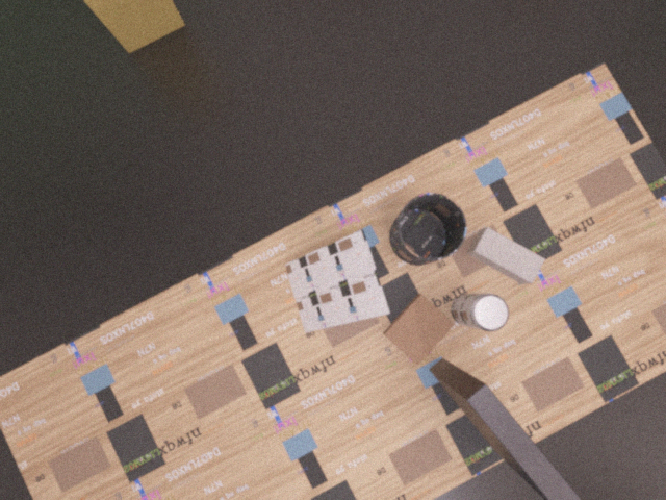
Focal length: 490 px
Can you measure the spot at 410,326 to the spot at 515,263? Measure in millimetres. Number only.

193

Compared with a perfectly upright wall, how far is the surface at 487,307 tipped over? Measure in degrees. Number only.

90

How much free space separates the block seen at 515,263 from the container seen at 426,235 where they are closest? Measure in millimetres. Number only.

36

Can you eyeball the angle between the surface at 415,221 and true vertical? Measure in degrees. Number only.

90

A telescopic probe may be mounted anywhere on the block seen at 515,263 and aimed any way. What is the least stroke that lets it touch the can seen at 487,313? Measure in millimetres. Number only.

56

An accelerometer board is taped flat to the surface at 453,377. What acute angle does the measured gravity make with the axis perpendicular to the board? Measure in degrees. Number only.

90

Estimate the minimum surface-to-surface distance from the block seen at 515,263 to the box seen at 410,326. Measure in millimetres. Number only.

104

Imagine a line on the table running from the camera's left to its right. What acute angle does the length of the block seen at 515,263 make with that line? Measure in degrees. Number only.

30

